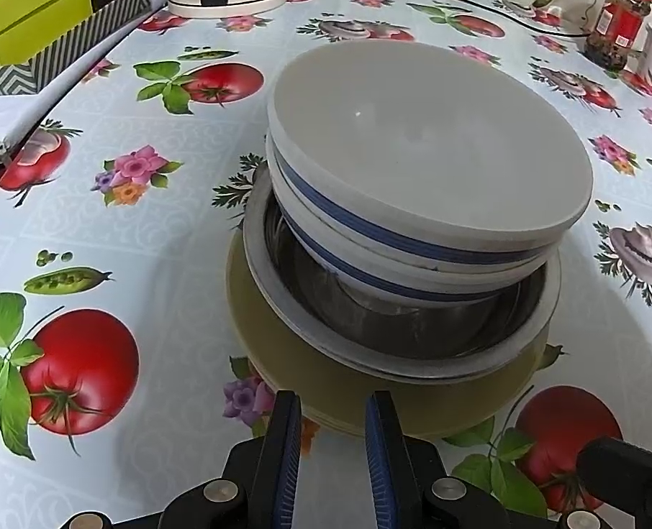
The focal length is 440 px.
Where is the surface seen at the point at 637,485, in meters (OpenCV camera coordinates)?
(0.074, 0.051, 0.075)

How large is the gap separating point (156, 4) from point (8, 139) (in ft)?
0.985

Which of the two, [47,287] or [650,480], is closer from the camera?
[650,480]

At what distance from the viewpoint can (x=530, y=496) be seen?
16.4 cm

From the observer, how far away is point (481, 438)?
0.180 meters

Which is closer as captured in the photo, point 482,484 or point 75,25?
point 482,484

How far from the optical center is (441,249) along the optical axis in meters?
0.109

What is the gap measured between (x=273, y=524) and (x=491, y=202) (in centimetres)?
10.7

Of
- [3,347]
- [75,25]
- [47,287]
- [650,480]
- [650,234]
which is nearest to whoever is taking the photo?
[650,480]

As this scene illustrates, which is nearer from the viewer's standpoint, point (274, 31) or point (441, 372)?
point (441, 372)

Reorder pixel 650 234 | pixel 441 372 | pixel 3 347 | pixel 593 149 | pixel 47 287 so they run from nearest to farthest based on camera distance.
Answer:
pixel 441 372, pixel 3 347, pixel 47 287, pixel 650 234, pixel 593 149

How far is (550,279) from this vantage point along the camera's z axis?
0.161 metres

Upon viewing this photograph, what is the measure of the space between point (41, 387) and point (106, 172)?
0.493 feet

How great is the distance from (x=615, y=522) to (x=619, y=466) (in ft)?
0.410

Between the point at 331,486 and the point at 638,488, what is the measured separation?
0.122 metres

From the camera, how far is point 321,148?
0.123 m

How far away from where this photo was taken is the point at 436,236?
0.105 m

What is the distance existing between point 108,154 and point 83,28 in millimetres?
214

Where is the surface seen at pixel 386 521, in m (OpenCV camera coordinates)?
(0.012, 0.049, 0.074)

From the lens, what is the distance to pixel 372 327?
15.6cm

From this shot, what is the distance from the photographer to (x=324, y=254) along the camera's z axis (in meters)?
0.129

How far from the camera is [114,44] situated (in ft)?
1.374

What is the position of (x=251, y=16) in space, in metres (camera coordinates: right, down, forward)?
(-0.082, -0.275, 0.430)
